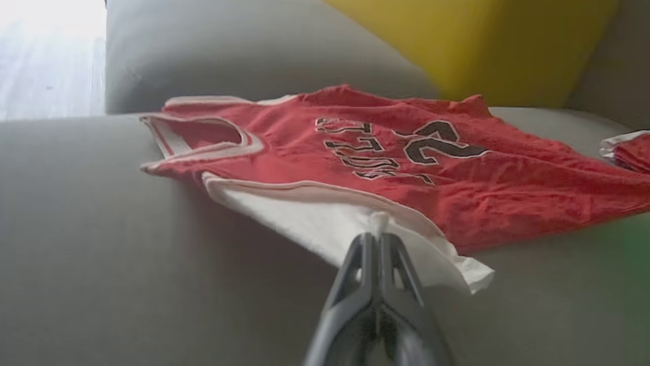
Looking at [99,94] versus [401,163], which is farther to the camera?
[99,94]

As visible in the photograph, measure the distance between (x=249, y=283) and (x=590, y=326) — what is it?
0.756 ft

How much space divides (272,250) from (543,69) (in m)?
0.742

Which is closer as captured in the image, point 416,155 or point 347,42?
point 416,155

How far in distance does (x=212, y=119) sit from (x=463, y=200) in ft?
0.744

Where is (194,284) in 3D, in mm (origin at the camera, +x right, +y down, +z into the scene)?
(-73, 57, 220)

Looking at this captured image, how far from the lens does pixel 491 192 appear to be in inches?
12.07

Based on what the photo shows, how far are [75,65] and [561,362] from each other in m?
1.619

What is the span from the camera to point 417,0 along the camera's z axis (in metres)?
0.848

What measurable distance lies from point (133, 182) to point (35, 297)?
0.106 m

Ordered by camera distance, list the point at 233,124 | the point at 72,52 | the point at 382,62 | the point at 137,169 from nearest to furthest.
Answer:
the point at 137,169 < the point at 233,124 < the point at 382,62 < the point at 72,52

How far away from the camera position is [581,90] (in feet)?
2.693

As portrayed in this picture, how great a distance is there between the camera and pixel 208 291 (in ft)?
0.711

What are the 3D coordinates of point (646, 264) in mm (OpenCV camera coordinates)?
(285, 71, 294)

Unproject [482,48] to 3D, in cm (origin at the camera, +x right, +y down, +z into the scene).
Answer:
(30.1, -25.8, 70.8)

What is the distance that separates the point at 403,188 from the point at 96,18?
6.605ft

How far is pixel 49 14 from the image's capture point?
5.847 ft

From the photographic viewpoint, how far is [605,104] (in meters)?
0.773

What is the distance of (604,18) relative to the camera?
0.710m

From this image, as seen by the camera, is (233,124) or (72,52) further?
(72,52)

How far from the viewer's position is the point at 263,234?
10.20 inches

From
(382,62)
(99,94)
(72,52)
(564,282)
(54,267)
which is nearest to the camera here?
(54,267)

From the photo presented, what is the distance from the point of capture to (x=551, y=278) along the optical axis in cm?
26.0
